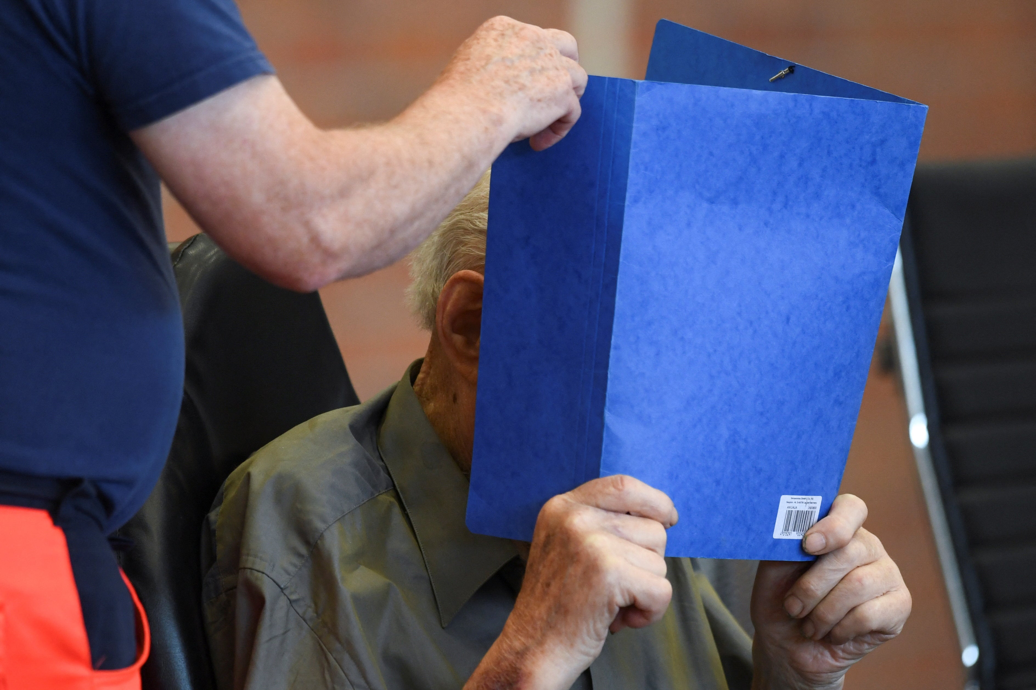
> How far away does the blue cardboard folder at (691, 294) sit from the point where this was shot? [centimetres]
97.1 cm
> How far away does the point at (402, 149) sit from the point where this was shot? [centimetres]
85.7 cm
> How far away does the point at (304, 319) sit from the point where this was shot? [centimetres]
144.8 cm
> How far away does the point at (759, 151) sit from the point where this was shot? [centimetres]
96.0 cm
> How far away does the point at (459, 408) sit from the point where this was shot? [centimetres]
121.5 cm
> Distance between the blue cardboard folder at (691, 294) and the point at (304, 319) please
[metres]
0.581 m
